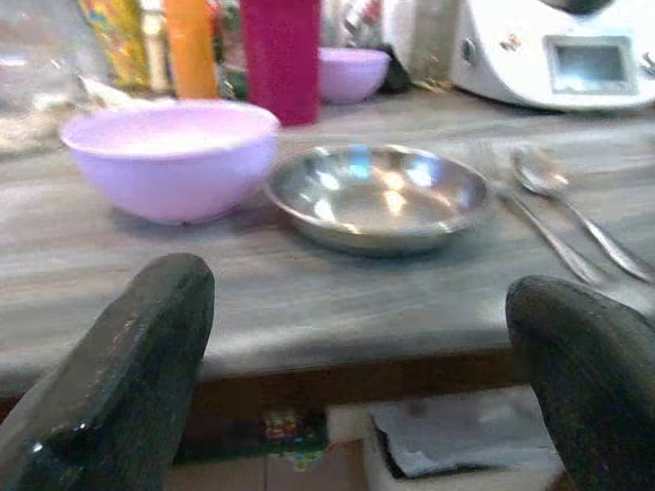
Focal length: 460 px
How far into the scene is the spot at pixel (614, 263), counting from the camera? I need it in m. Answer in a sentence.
The camera sees the spot at pixel (614, 263) at a depth of 0.282 meters.
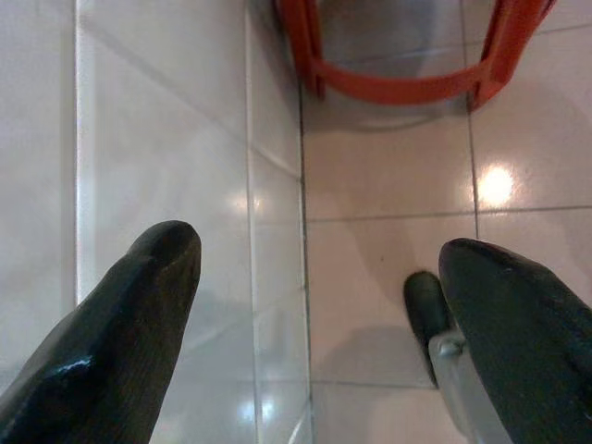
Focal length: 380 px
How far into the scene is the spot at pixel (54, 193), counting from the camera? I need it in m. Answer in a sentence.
The camera sees the spot at pixel (54, 193) at a depth of 0.165 meters.
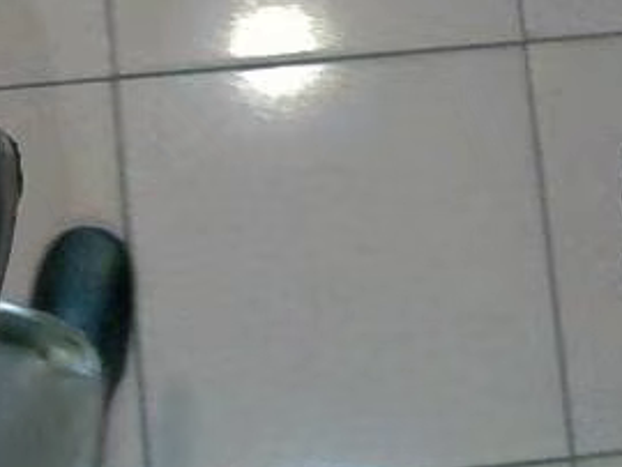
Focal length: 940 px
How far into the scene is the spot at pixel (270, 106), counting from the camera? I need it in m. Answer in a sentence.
The camera sees the spot at pixel (270, 106) at a depth of 0.645 meters.
